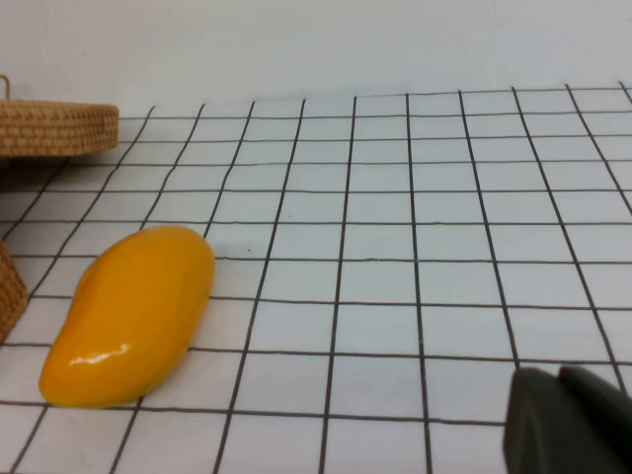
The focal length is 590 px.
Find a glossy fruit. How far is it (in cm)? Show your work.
Pixel: (141, 295)
Edges: (95, 406), (171, 226)
Span in pixels = √((171 − 95)² + (406 − 226)²) = 195 px
Actual span ≈ 11.4 cm
Distance from the camera = focal length × actual span ÷ span in pixels = 590 × 11.4 ÷ 195 = 34.5 cm
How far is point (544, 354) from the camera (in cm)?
33.4
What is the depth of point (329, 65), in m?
0.545
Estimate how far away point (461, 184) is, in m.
0.458
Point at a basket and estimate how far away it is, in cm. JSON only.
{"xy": [36, 127], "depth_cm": 39.8}
